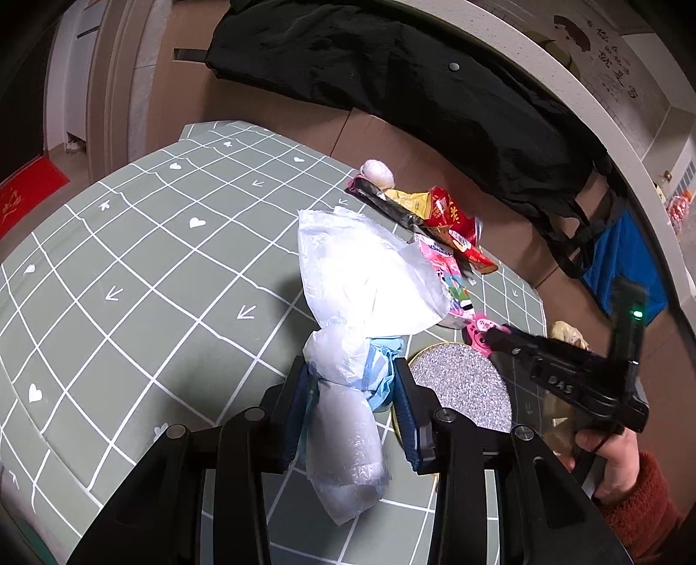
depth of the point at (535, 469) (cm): 4.9
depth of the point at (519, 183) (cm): 30.2
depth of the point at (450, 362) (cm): 20.6
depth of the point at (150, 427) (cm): 10.2
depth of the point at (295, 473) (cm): 12.3
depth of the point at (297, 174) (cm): 31.4
